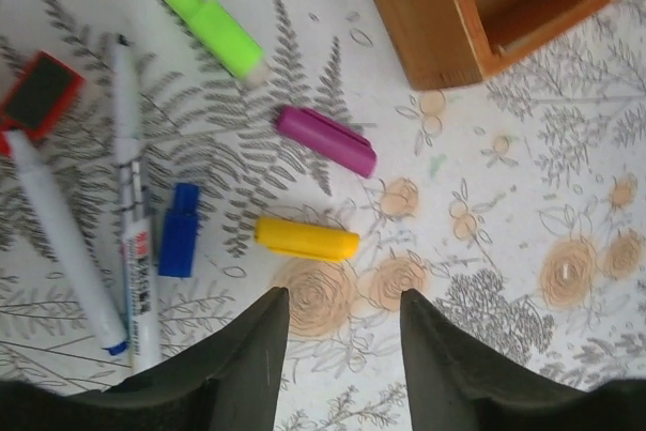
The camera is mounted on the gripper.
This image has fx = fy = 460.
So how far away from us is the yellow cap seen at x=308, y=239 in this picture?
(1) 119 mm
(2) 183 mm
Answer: (2) 183 mm
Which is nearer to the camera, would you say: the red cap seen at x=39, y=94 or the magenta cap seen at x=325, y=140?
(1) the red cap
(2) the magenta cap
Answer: (1) the red cap
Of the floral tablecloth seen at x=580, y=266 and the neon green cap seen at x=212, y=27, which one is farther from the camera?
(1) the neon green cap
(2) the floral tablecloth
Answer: (2) the floral tablecloth
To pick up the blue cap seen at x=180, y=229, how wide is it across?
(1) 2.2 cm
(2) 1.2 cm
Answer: (2) 1.2 cm
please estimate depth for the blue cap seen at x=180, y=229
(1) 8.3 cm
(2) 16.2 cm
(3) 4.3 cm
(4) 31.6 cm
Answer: (2) 16.2 cm
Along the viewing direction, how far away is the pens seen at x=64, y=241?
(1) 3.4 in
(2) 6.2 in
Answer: (2) 6.2 in
